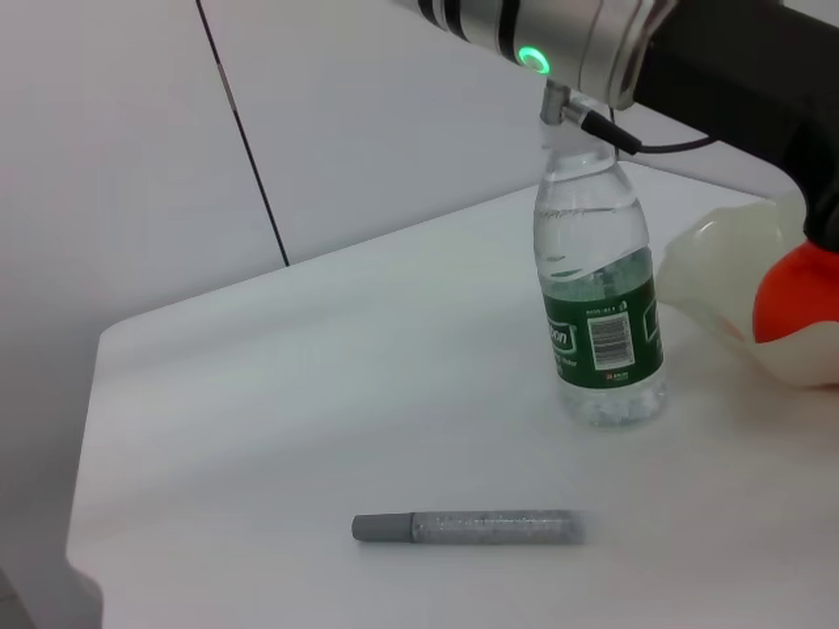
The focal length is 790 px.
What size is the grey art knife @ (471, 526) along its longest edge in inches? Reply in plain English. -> Lengthwise, the grey art knife @ (471, 526) comes in at around 4.5 in.
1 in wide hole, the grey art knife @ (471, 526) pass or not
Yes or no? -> Yes
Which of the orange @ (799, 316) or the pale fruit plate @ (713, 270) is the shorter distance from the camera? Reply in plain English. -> Measured from the camera, the closer of the orange @ (799, 316) and the pale fruit plate @ (713, 270) is the orange.
